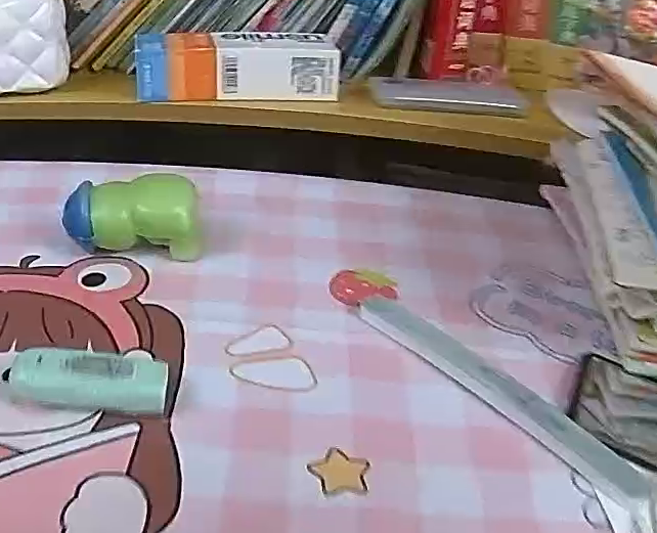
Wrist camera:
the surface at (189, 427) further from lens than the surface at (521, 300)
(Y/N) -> N.
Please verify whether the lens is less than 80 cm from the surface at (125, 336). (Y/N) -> Y.
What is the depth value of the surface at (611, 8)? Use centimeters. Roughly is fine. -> That's 53 cm.
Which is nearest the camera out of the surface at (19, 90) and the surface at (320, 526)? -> The surface at (320, 526) sits closer.
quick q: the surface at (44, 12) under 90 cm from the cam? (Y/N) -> Y.
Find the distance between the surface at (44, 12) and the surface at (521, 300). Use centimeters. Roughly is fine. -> Somewhere around 39 cm.
